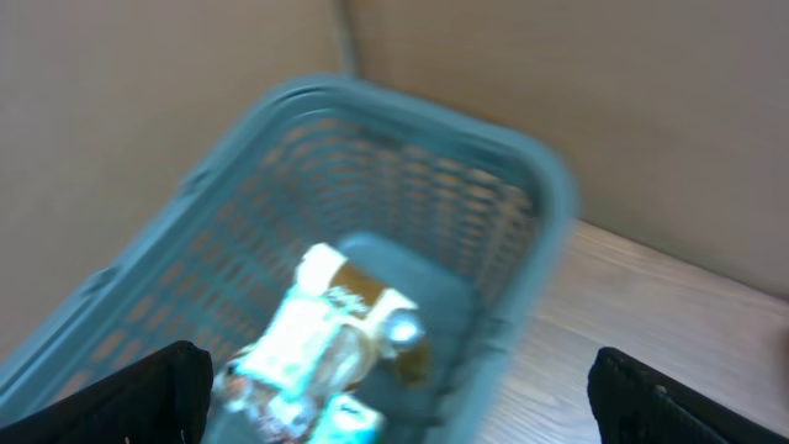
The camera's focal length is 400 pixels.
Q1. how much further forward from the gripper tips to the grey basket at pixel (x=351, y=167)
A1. Along the gripper's pointing direction, the grey basket at pixel (x=351, y=167) lies ahead of the fingertips by 37.8 cm.

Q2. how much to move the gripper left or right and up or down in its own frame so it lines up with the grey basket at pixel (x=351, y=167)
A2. The in-plane displacement from the gripper axis to the grey basket at pixel (x=351, y=167) amounts to 5.2 cm left and 7.5 cm down.

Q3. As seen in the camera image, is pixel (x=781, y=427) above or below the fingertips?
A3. Pixel (x=781, y=427) appears below the fingertips in the camera image.

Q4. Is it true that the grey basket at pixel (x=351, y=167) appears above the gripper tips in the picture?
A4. Yes.

